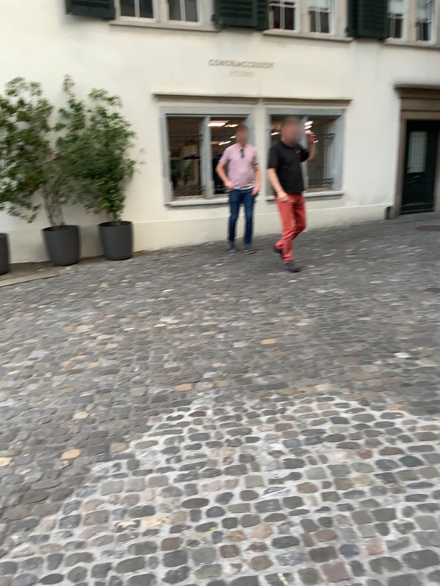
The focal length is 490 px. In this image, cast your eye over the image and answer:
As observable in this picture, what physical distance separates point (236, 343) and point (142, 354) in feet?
2.51

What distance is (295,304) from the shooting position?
191 inches

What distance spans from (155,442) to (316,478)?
0.89 meters

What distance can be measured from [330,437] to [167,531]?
101 centimetres

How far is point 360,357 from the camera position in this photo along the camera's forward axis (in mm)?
3588

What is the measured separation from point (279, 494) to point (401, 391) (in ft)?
4.11

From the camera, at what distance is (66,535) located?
205 centimetres

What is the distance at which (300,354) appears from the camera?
3.70m

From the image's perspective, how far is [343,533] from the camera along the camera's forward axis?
196cm

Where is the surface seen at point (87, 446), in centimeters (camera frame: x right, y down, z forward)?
(-73, 85, 267)

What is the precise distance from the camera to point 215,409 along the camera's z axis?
2977mm

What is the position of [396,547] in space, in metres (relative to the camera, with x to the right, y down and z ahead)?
(0.67, 0.98, 1.87)

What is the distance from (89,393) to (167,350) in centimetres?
83

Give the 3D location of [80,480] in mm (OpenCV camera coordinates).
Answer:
(-687, 926, 2387)

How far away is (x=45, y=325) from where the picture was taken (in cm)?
471

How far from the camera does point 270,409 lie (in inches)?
116

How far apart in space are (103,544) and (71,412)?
47.1 inches

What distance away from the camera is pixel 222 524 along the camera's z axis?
6.70 feet
